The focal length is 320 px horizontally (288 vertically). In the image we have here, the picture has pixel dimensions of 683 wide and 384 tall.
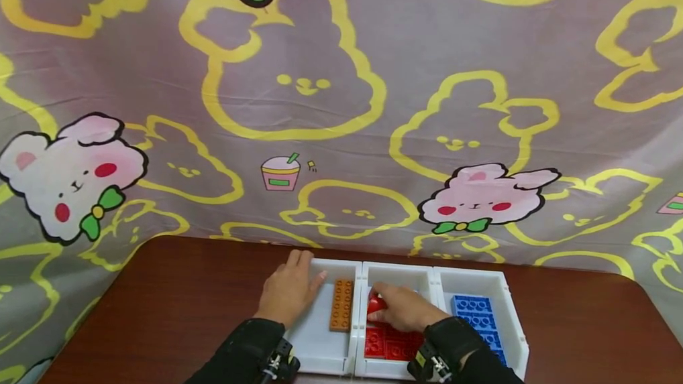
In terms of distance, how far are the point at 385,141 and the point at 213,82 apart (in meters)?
0.210

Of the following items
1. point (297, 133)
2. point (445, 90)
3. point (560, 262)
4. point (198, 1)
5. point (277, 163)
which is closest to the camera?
point (198, 1)

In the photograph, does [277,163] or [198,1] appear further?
[277,163]

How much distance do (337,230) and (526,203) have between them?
326 millimetres

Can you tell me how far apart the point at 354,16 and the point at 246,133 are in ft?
0.646

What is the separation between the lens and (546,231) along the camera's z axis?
0.529 meters

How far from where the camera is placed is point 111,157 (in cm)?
49.6

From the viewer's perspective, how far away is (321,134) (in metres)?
0.410

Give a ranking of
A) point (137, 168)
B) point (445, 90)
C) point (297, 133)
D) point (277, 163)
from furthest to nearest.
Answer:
1. point (137, 168)
2. point (277, 163)
3. point (297, 133)
4. point (445, 90)

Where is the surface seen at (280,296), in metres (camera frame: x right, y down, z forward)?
(-0.086, 0.163, 0.450)

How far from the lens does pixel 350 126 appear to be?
1.298 ft

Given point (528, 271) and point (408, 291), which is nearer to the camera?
point (408, 291)

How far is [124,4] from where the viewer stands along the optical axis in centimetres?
30.3

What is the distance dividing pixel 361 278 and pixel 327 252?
15.3 centimetres

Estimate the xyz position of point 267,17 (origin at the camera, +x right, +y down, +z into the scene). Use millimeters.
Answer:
(-70, -184, 316)

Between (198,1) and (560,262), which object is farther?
(560,262)

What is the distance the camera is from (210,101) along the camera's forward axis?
37.3cm

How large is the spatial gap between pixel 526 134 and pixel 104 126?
0.558 m

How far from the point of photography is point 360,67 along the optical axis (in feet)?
1.095

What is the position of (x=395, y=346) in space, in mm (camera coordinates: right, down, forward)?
(85, 268, 489)

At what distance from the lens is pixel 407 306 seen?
0.443 metres

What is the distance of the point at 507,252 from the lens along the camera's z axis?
59.2cm

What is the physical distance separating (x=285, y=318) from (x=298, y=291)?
5.1cm
